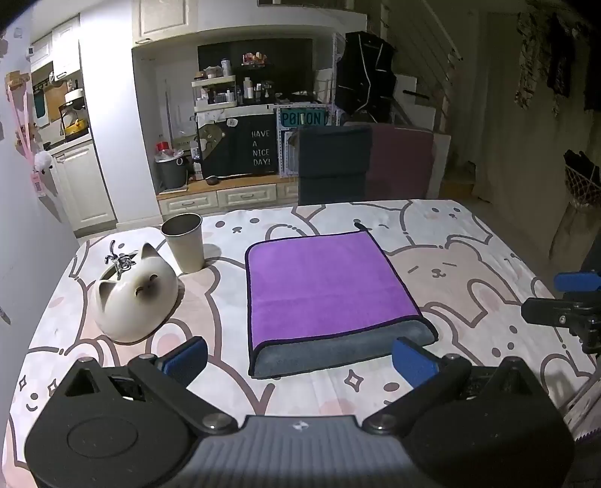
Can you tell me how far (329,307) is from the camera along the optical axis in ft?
1.594

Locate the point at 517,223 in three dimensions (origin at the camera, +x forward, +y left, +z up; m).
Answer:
(2.219, -2.238, 0.531)

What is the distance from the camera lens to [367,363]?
0.404m

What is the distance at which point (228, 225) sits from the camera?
696mm

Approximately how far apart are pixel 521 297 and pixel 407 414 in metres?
0.644

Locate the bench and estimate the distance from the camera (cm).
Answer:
(470, 270), 56.6 cm

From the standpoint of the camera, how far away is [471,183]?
2.525m

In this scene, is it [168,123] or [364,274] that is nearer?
[364,274]

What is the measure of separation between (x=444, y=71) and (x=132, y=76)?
2.484 metres

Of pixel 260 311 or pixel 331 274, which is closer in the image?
pixel 260 311

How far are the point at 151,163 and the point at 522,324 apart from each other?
7.987ft

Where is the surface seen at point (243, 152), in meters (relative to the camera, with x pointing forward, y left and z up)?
(2.069, 0.451, 0.978)

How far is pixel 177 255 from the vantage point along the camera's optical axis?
521 millimetres

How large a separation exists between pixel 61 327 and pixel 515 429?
677 millimetres

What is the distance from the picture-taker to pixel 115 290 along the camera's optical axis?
376mm

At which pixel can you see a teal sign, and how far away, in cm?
[302,118], 191.0 cm

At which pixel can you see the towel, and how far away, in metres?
[327,289], 0.519 metres

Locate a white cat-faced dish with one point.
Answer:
(137, 297)

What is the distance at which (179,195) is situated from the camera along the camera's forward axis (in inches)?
82.25

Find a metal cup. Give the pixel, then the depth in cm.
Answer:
(184,244), 50.2 cm

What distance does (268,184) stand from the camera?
218.3 centimetres

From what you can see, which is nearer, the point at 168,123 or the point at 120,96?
the point at 120,96
